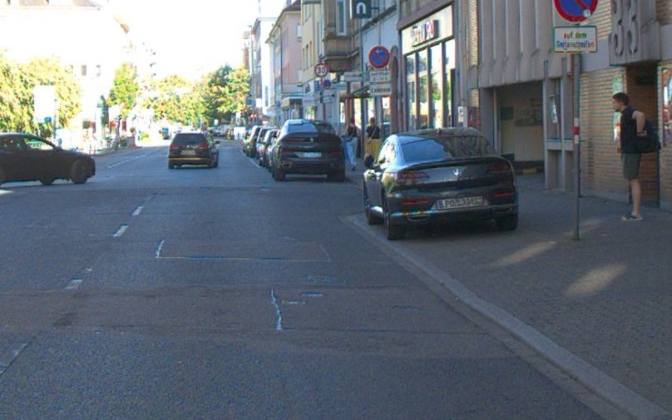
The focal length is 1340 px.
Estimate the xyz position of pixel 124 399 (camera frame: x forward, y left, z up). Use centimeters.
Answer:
(778, 123, -104)

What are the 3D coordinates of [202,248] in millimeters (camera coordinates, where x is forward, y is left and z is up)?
(17320, 1727, -469)

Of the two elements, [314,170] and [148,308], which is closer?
[148,308]

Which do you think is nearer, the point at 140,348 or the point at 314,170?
the point at 140,348

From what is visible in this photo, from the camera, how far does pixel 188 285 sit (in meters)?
13.3

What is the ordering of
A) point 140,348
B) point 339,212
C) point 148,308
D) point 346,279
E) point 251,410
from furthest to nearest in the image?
1. point 339,212
2. point 346,279
3. point 148,308
4. point 140,348
5. point 251,410

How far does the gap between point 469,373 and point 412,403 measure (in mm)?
1065

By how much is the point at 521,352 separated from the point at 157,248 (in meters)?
8.24

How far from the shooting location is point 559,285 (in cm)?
1300

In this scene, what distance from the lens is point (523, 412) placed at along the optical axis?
775 cm

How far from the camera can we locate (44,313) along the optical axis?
1122 centimetres

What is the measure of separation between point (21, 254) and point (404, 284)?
5.48m

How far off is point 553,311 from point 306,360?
303 centimetres

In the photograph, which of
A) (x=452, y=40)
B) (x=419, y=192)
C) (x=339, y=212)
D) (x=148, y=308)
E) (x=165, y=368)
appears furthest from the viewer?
(x=452, y=40)

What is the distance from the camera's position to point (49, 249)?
1743cm

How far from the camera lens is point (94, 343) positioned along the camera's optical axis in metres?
9.65

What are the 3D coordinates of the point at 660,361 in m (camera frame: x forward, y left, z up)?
(9.14, -2.14, -0.95)

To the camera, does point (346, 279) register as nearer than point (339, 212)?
Yes

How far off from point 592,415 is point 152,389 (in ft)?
8.40

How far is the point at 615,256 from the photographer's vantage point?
1507cm

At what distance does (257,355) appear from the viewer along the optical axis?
934 cm

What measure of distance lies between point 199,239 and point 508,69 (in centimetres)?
1218

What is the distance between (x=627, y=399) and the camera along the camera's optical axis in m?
8.02
